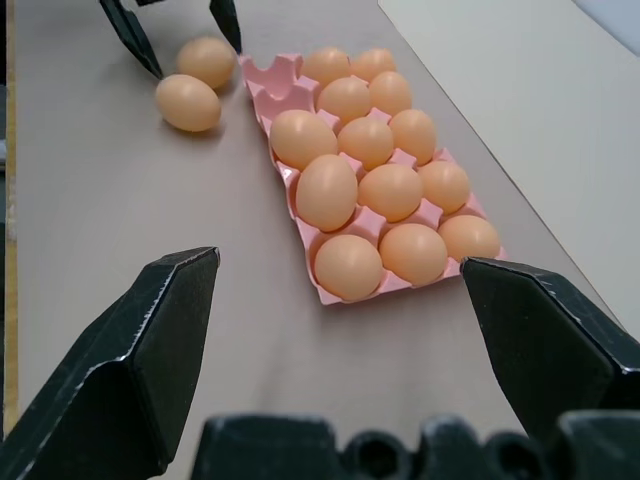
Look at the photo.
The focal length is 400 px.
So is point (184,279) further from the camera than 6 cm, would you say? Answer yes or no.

yes

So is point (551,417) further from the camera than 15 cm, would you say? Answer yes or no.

no

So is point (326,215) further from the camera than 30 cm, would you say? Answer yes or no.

no

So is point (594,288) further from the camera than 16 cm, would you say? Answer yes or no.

yes

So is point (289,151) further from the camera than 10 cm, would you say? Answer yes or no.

yes

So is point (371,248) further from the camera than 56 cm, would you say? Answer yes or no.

no

